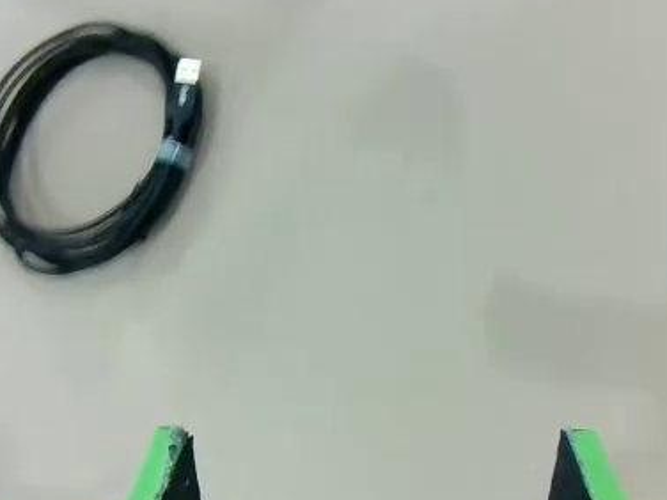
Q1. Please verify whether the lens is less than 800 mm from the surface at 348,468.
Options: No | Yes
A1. Yes

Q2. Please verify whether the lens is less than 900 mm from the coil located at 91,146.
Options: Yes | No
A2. Yes

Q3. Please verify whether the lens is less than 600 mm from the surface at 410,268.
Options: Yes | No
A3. Yes

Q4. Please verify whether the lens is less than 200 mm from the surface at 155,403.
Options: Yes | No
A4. No

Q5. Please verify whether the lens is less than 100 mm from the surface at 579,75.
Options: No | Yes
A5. No

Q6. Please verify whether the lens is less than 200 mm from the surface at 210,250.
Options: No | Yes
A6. No

